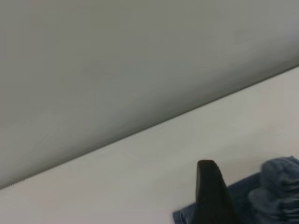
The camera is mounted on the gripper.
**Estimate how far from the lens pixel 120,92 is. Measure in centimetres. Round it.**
59cm

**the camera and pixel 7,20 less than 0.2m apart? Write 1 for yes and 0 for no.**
0

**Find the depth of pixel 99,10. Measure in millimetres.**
448mm

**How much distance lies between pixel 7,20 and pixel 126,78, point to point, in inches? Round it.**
9in

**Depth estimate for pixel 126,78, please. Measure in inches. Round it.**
22in

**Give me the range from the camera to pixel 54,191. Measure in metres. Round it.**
0.57m

